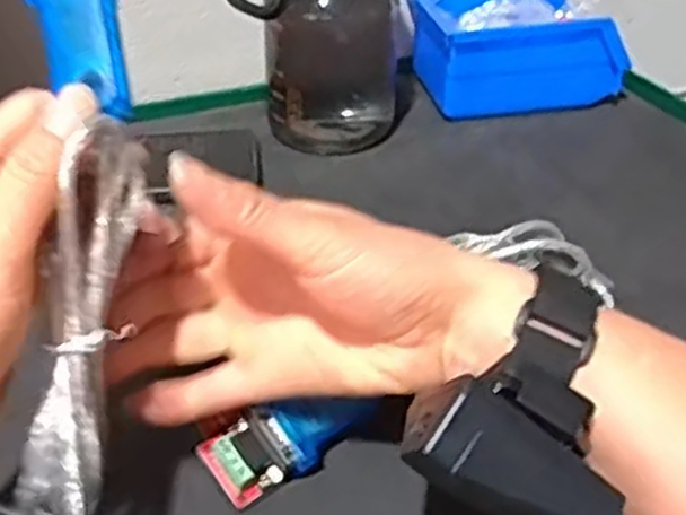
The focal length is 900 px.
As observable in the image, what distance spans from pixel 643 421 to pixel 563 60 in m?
0.38

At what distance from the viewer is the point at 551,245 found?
1.425 feet

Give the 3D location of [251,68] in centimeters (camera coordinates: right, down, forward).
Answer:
(-6.9, -14.2, 66.9)

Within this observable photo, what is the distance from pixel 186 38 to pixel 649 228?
343mm

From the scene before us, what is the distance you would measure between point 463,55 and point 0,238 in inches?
17.02

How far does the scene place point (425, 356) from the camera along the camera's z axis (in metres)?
0.34

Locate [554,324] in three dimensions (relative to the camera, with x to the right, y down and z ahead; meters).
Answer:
(0.074, 0.024, 0.326)

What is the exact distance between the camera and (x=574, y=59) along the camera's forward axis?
64.5cm

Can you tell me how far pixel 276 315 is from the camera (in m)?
0.35

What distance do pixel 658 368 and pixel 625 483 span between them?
0.137ft

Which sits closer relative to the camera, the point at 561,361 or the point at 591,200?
the point at 561,361

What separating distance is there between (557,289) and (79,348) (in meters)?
0.17

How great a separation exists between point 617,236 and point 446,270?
244mm

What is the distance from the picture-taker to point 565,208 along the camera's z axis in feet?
1.81

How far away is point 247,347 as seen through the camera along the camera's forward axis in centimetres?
35.8

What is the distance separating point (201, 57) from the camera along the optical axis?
65.7 cm

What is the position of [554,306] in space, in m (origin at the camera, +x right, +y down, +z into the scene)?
(0.075, 0.017, 0.330)

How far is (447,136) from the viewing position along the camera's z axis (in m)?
0.65

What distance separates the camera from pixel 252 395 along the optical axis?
35.4 centimetres
